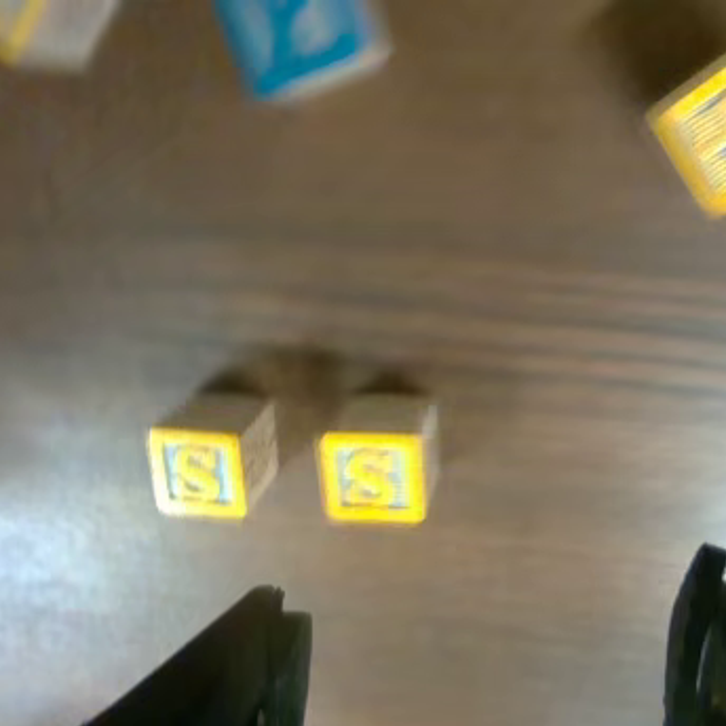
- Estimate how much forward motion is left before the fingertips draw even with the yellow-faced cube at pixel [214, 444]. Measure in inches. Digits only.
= 4.5
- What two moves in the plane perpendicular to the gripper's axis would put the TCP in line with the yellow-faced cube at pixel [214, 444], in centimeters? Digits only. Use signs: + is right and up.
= [-7.4, -3.7]
